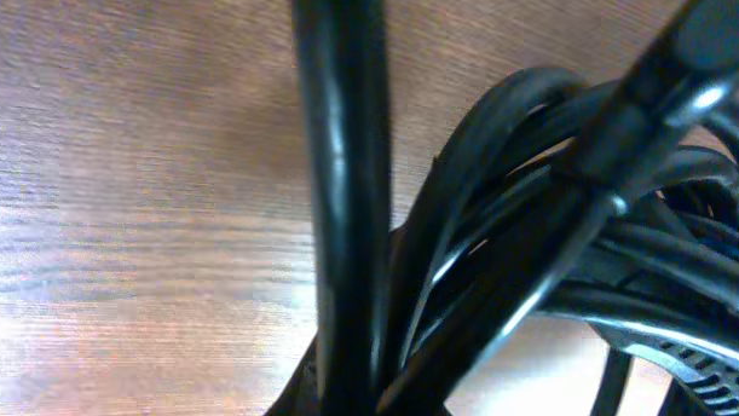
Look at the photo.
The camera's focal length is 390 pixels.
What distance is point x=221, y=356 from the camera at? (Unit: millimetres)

167 mm.

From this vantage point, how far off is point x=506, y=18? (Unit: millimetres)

137 mm.

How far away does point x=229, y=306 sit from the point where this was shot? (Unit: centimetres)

15.7 cm.

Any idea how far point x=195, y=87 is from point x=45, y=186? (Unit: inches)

2.2 in.

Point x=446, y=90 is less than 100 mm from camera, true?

Nope.

